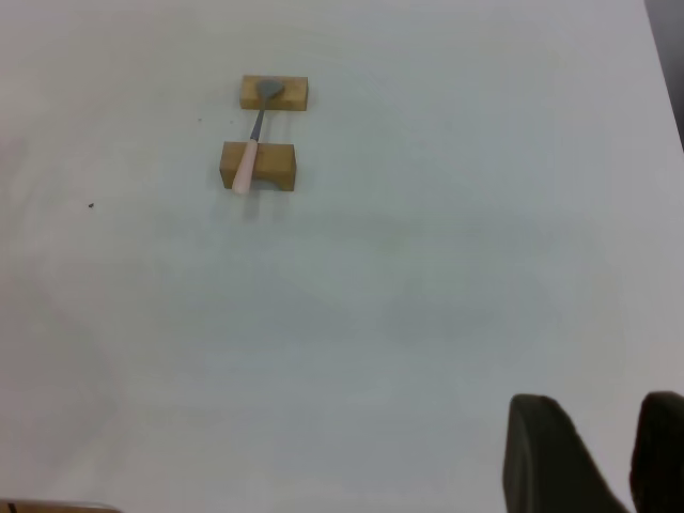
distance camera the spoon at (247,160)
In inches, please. 21.3 inches
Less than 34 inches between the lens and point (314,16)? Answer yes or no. yes
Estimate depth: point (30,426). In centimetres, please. 47.0 centimetres
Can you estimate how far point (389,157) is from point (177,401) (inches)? 11.0 inches
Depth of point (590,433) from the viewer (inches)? 18.5 inches
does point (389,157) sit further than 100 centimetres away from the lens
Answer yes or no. no
